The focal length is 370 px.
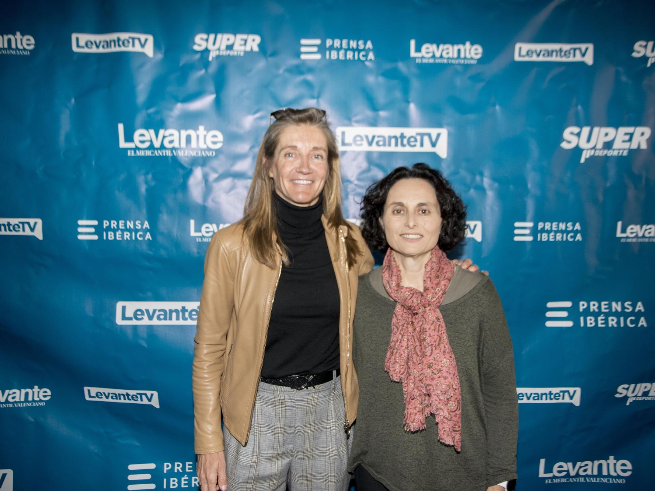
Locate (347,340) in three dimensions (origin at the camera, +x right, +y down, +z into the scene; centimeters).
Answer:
(7, 34, 134)

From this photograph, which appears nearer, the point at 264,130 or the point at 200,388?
the point at 200,388

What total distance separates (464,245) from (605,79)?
45.0 inches

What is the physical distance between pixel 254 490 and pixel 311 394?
40 cm

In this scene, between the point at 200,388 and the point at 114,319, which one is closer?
the point at 200,388

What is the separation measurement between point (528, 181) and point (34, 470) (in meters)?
3.20

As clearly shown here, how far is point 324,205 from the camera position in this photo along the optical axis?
1497mm

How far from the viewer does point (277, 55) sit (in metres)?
1.96

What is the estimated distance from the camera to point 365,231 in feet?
4.83

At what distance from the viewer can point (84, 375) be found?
2.07 meters

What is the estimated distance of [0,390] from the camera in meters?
2.08

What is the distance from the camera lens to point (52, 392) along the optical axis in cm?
208

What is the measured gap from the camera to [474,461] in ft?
3.97

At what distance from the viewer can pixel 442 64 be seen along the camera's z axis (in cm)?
197

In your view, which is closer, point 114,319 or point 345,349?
point 345,349

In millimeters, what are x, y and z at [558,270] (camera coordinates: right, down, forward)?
(1273, 140, 2060)

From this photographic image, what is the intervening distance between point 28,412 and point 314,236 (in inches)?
79.6

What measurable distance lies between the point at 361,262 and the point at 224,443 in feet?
2.85

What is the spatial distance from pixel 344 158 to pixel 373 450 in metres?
1.40

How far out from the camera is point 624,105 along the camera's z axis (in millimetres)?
1998

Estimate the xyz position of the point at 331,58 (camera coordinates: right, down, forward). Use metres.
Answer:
(0.02, -0.98, 1.96)
